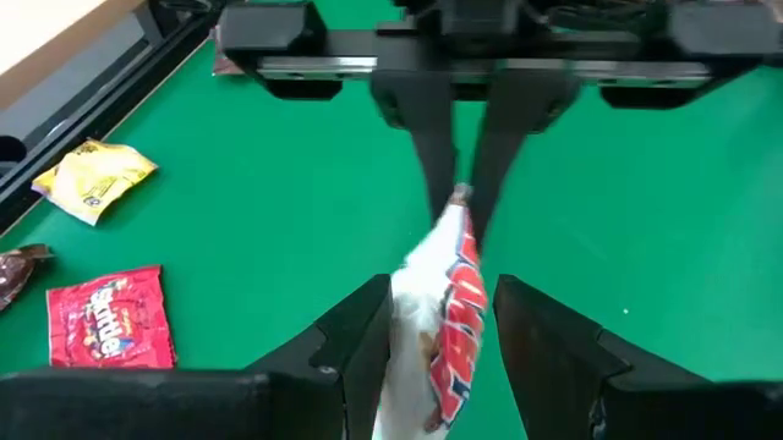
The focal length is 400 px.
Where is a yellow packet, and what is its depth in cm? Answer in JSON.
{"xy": [102, 169], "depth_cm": 33.2}
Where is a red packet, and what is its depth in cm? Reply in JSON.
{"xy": [110, 331], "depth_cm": 26.4}
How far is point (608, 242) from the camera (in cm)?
32.7
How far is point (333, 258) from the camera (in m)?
0.31
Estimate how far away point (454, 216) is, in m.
0.14
